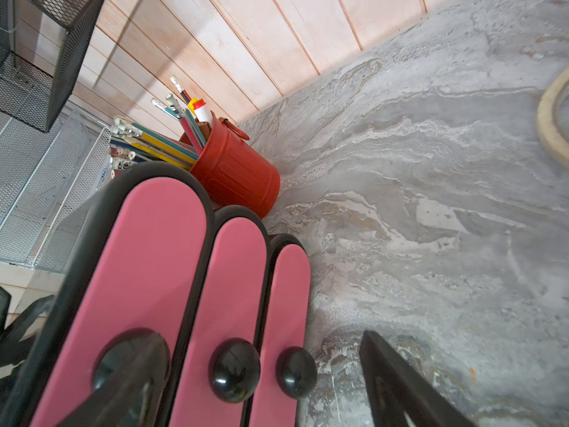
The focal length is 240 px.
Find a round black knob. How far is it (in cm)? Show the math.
Pixel: (235, 360)
Endpoints: (208, 370), (260, 370)
Apparent size = 260 - 208 = 52 px
Real size ≈ 2.9 cm
Depth = focal length × real size / apparent size = 240 × 2.9 / 52 = 13.4 cm
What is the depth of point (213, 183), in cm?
26.4
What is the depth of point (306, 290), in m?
0.22
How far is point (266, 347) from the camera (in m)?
0.17
